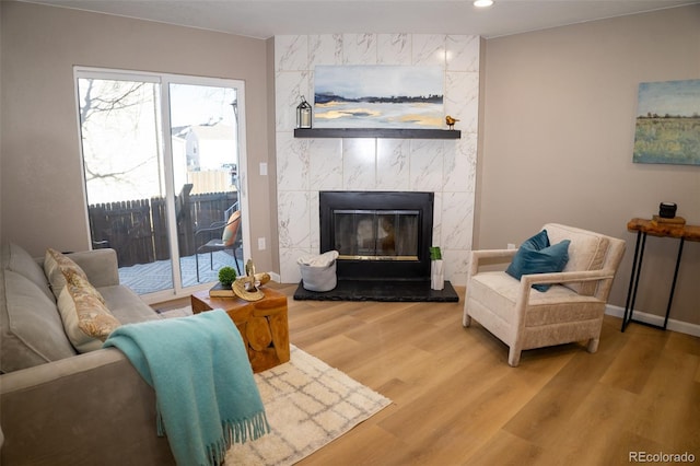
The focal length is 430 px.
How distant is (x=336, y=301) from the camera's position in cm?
404

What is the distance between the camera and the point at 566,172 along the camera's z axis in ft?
12.8

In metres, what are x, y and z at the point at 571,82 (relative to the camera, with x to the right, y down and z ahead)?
(1.96, -1.33, 3.78)

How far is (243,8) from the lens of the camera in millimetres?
3332

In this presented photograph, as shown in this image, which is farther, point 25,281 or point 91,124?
point 91,124

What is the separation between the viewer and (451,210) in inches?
172

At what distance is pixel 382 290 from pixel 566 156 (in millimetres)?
2087

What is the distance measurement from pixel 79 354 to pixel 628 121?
160 inches

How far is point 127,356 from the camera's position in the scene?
4.81 ft

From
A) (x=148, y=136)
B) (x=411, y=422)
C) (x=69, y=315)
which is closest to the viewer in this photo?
(x=69, y=315)

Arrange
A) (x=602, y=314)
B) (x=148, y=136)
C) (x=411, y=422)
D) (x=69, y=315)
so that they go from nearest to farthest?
(x=69, y=315) → (x=411, y=422) → (x=602, y=314) → (x=148, y=136)

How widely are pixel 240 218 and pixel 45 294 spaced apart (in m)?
2.44

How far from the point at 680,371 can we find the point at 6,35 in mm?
5109

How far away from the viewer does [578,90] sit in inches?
148

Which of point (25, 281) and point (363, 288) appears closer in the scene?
point (25, 281)

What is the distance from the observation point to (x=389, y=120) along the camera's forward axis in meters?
4.17

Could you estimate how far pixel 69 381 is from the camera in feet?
4.41

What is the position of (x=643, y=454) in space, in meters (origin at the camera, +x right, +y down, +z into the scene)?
(1.40, 1.06, 2.04)

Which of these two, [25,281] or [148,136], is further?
[148,136]

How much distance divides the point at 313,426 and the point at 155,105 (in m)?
3.10

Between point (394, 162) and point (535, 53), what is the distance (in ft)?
5.34

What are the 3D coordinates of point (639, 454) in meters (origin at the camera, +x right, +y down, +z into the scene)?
(1.38, 1.06, 2.04)

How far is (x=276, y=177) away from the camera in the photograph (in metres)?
4.43
